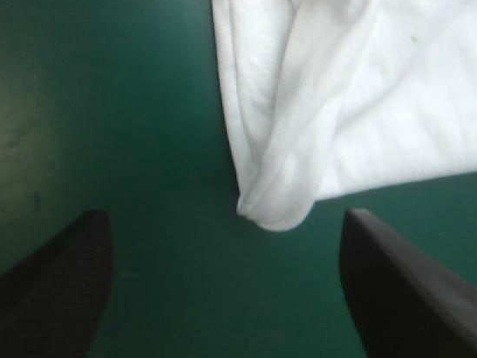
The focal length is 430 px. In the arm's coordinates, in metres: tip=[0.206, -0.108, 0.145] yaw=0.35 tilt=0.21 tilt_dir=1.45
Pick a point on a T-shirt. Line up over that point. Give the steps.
T-shirt: at (273, 211)
Going straight down, the gripper lands at: (213, 174)
Gap right in the picture ≈ 0.022 m
Gap up in the picture ≈ -0.011 m
Picture right, in the arm's axes = (cos(yaw), sin(yaw)) = (cos(0.35), sin(0.35)) = (0.939, 0.343)
Picture up, in the arm's axes = (-sin(yaw), cos(yaw)) = (-0.343, 0.939)
Move = gap right × picture right + gap up × picture up = 0.022 × (0.939, 0.343) + (-0.011) × (-0.343, 0.939) = (0.024, -0.003) m
Target = tip + move = (0.206, -0.108) + (0.024, -0.003) = (0.230, -0.111) m
Distance to move = √(0.024² + (-0.003)²) = 0.024 m
Lined up before the move (within 0.02 m)? 0.024 ≥ 0.02, so no
